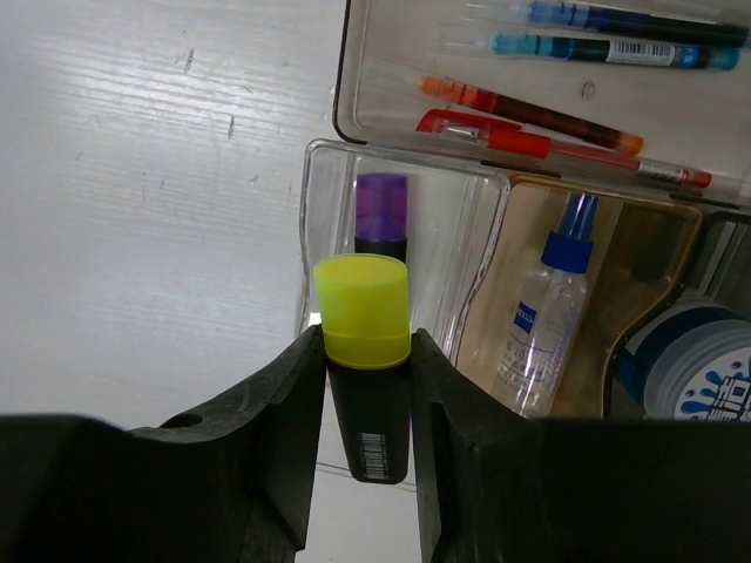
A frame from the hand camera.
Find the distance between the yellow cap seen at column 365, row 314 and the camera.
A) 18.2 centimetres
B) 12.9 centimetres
B) 12.9 centimetres
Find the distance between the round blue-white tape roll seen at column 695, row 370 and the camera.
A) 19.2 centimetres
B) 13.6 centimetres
A) 19.2 centimetres
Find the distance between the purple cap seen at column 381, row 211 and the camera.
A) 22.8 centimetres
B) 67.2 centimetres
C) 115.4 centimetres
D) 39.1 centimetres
A) 22.8 centimetres
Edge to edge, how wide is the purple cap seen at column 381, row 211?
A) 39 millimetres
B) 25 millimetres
B) 25 millimetres
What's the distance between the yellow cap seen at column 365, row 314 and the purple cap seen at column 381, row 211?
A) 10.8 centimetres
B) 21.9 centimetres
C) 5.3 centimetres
A) 10.8 centimetres
